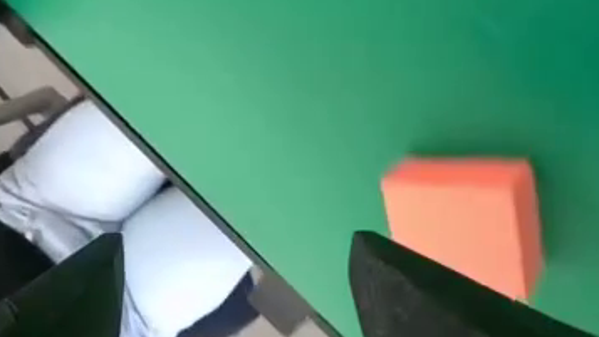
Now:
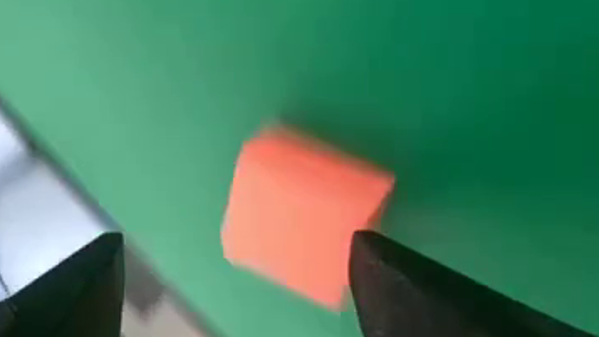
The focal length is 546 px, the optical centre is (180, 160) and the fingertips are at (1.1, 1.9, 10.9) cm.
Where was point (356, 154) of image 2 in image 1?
[491, 154]
